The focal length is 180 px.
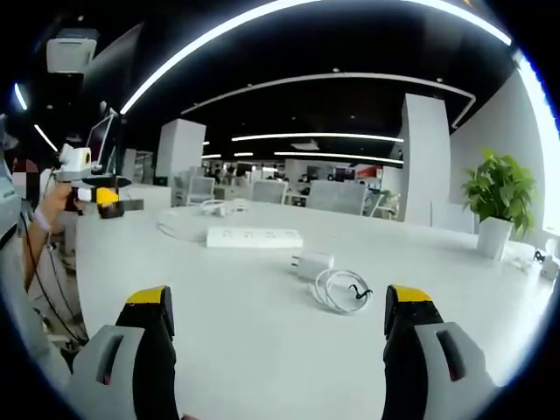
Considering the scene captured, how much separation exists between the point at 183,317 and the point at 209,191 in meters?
3.176

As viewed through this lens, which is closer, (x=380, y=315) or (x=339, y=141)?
(x=380, y=315)

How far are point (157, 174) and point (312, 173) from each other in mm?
4126

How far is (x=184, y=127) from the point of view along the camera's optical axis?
3.989 metres

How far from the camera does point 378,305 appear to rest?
7.34 inches

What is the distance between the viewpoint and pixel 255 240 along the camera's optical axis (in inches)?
14.30

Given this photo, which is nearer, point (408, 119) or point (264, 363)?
point (264, 363)

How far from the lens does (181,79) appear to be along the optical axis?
2473mm

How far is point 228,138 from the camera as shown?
16.240 ft

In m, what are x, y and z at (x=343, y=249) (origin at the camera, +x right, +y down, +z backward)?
(0.149, 0.092, -0.405)

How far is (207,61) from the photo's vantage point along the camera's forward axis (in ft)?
6.774

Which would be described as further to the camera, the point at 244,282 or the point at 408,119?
the point at 408,119

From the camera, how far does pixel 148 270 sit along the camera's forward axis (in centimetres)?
21.2

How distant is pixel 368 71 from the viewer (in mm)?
1788

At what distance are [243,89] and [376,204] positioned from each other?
291.1cm

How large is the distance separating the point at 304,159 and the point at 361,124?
1738 millimetres

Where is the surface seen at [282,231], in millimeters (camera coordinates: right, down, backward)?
(7, 48, -414)

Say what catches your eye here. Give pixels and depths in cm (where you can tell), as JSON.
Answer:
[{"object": "white charger", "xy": [313, 263], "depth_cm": 25.0}, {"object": "white desk", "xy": [262, 350], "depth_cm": 12.2}, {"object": "white power strip", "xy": [255, 237], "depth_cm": 36.6}, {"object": "potted plant", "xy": [497, 206]}]
